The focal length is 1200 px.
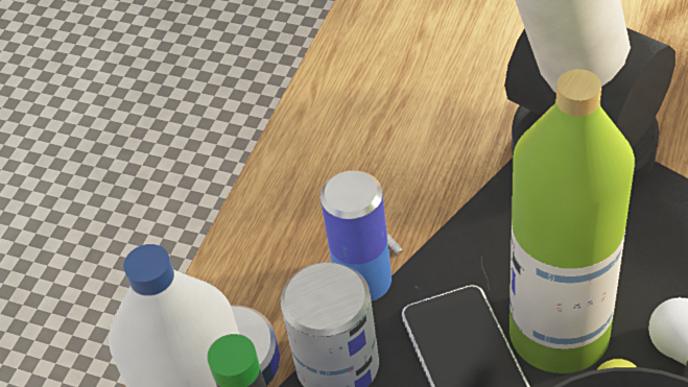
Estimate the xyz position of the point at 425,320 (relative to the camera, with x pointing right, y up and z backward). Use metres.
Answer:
(0.073, -0.114, -1.079)

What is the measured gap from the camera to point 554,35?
3.205 feet

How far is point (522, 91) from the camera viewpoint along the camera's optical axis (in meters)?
1.112

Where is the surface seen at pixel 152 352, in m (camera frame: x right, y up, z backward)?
(-0.126, -0.105, -0.790)

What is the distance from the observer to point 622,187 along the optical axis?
86.9 centimetres

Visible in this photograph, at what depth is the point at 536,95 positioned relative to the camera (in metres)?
1.104

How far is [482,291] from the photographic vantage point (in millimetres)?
1095

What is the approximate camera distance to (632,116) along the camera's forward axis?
3.556ft

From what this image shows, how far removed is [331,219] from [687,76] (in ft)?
1.500

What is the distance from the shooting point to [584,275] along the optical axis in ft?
3.054

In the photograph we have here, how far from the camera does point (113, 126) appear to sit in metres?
2.350

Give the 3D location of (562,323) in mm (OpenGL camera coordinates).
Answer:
(178, -107, -982)

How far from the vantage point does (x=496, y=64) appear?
4.225 ft
